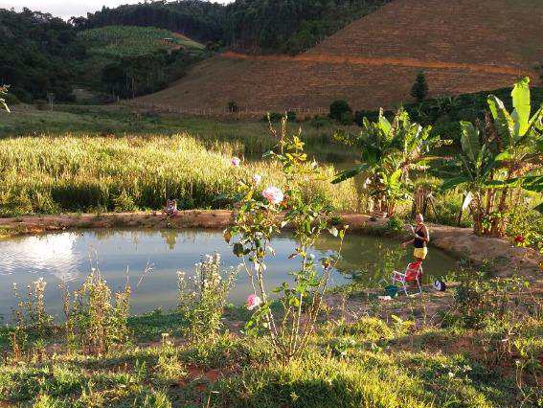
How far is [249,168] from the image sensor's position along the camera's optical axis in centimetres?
1583

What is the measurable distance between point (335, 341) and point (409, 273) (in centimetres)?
362

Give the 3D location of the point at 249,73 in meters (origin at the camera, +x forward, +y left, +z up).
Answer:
(68.06, 3.03, 17.94)

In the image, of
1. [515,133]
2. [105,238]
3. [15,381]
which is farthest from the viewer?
[105,238]

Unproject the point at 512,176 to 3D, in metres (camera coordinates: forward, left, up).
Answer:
(9.78, -4.69, 0.53)

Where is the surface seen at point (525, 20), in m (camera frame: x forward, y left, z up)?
(57.64, -29.15, 21.08)

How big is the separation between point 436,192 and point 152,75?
219 ft

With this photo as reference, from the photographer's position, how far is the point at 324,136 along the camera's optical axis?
30017 mm

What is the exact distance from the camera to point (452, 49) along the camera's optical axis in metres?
56.7

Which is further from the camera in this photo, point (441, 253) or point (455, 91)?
point (455, 91)

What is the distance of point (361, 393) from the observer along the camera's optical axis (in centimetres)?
329

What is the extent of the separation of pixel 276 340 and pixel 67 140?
16590mm

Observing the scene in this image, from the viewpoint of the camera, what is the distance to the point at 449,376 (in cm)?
375

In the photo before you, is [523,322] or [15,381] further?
[523,322]

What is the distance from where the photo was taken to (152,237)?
11.6m

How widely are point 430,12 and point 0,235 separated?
6330 cm

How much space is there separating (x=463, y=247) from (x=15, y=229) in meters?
9.83

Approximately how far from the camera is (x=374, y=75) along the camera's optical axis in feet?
184

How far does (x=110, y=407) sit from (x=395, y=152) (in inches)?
388

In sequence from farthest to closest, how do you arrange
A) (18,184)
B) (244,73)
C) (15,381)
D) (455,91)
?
(244,73) > (455,91) > (18,184) > (15,381)

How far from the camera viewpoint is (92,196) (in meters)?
13.8

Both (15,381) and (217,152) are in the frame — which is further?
(217,152)

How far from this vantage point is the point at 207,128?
3258cm
